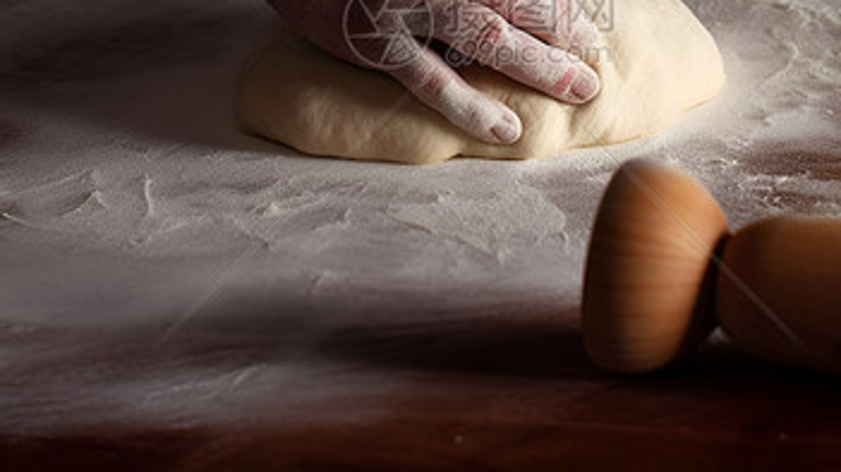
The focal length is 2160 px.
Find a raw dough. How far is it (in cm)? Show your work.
Location: (415, 132)
Edge pixels: (243, 118), (722, 70)
Apparent span = sqrt((722 - 243)^2 + (118 - 70)^2) = 481 px
Real span ≈ 22.0 cm
Distance = focal length * real span / apparent span = 2160 * 22.0 / 481 = 98.8 cm
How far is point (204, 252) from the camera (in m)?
0.905
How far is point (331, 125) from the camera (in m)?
0.977
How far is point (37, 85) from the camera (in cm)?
106.8
